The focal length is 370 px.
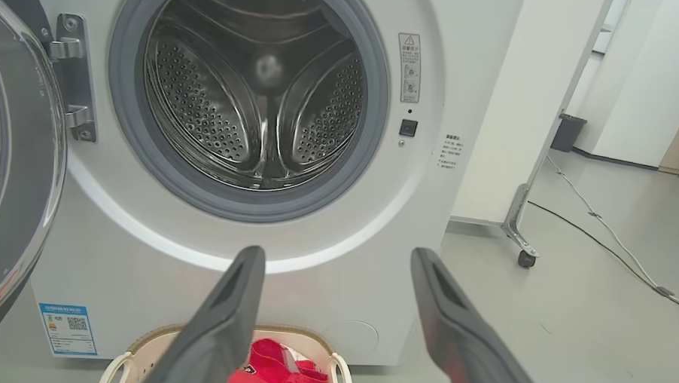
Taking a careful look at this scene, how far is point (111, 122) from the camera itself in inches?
16.22

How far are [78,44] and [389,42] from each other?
32.5 centimetres

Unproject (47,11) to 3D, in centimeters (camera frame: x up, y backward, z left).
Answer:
(17.3, -34.8, 28.1)

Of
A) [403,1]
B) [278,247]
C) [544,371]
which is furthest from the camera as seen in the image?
[544,371]

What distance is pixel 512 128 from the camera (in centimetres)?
114.4

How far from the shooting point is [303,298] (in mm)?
550

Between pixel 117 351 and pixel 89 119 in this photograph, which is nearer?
pixel 89 119

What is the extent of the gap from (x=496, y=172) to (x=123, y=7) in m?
1.13

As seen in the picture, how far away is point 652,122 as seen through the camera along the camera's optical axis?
2.66m

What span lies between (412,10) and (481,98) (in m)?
0.13

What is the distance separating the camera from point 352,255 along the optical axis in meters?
0.53

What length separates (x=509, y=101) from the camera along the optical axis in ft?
3.60

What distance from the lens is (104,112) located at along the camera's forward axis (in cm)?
40.4

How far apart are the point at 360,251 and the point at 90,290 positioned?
1.193 feet

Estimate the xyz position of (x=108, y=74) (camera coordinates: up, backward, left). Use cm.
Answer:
(12.4, -38.8, 24.4)

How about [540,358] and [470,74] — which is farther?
[540,358]

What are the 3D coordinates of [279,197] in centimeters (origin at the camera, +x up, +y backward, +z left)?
(-0.8, -48.6, 7.8)

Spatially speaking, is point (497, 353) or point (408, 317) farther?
point (408, 317)

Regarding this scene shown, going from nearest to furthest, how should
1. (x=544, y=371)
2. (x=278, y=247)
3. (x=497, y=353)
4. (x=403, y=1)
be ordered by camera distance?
(x=497, y=353) → (x=403, y=1) → (x=278, y=247) → (x=544, y=371)

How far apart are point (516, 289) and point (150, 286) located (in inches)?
39.70

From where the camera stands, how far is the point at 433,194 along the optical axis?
0.50 metres

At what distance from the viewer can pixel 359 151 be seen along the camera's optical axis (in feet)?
1.55

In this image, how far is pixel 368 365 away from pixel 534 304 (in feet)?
2.17
